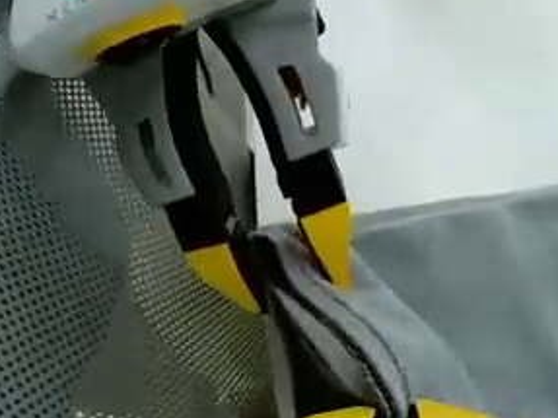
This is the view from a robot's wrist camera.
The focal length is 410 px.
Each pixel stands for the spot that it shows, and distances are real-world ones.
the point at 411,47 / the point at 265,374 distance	33.5 cm
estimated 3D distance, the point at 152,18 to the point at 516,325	21.4 cm
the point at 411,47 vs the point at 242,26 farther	the point at 411,47
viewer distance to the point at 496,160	26.9 cm
